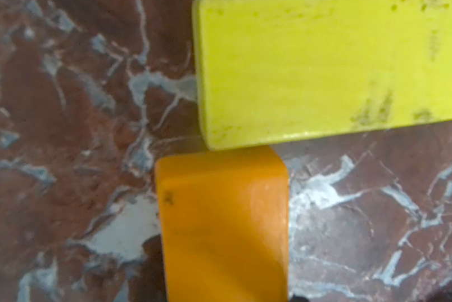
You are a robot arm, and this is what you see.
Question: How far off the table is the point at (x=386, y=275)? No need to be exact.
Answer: approx. 0 centimetres

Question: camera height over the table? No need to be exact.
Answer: approx. 9 centimetres

